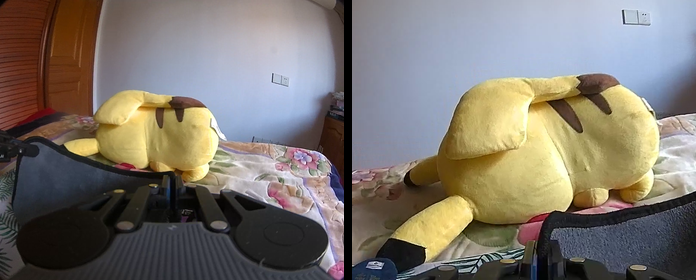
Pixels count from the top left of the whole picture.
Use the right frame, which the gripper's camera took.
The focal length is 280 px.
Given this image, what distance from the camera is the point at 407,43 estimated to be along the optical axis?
50.38 inches

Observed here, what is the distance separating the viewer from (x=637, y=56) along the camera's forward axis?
1399mm

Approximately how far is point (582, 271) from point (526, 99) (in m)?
0.344

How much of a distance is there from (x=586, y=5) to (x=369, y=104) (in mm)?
1231

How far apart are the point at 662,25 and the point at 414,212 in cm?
152.5

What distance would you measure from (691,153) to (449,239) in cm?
57.1

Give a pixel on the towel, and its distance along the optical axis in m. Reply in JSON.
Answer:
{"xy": [685, 253], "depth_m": 0.170}

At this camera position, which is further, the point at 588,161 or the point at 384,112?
the point at 384,112

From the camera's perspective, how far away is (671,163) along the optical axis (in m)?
0.554

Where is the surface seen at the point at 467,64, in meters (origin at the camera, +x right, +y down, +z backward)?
(-0.280, -0.378, -1.349)

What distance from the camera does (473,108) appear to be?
386 mm

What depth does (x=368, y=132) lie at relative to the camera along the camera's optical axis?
138.6 centimetres

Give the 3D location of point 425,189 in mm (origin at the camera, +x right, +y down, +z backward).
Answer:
(-206, 98, -555)

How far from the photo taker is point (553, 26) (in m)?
1.329

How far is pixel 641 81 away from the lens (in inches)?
56.71

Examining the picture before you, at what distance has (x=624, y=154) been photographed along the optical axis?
428 millimetres

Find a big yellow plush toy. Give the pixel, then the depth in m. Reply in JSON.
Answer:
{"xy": [542, 155], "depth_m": 0.410}

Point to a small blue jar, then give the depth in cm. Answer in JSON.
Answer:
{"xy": [367, 277], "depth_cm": 21.6}

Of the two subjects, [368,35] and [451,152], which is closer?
[451,152]

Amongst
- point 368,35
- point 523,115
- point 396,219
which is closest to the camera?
point 523,115
